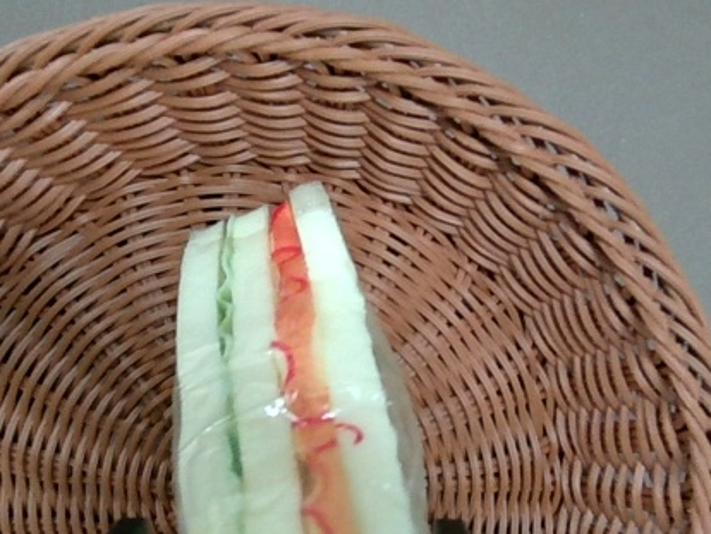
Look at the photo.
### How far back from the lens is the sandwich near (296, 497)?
13.1 centimeters

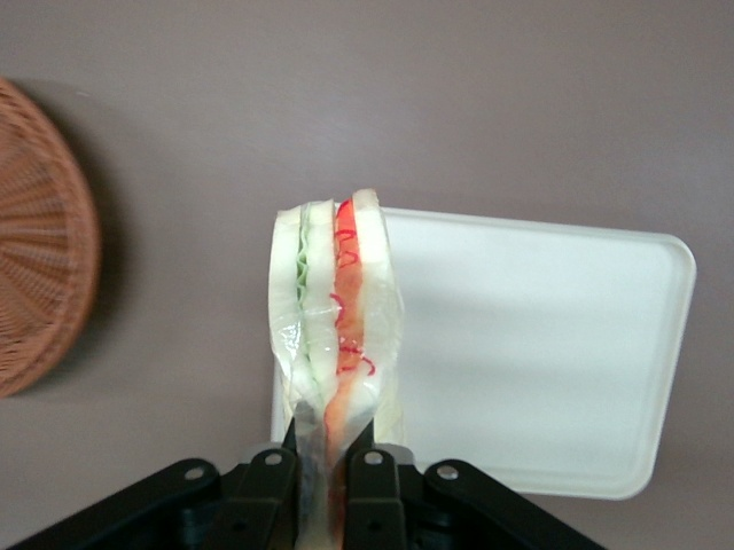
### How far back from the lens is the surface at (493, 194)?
40.5 centimeters

